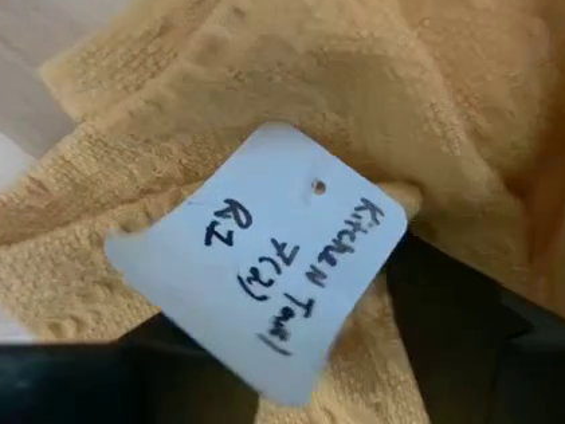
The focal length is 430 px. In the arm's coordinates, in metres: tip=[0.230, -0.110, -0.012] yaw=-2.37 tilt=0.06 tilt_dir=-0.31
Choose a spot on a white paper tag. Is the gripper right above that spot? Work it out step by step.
White paper tag: at (265, 256)
Going straight down, the gripper lands at: (330, 256)
Offset right in the picture ≈ -0.014 m
Offset up in the picture ≈ 0.013 m
Picture right, in the arm's axes = (cos(yaw), sin(yaw)) = (cos(-2.37), sin(-2.37)) = (-0.717, -0.697)
Picture up, in the arm's axes = (-sin(yaw), cos(yaw)) = (0.697, -0.717)
Move = offset right × picture right + offset up × picture up = -0.014 × (-0.717, -0.697) + 0.013 × (0.697, -0.717) = (0.019, 0.000) m
New position = tip + move = (0.230, -0.110) + (0.019, 0.000) = (0.249, -0.110) m
Length of the move = √(0.019² + 0.000²) = 0.019 m
Lined up (within 0.02 m)? 0.019 < 0.02, so yes
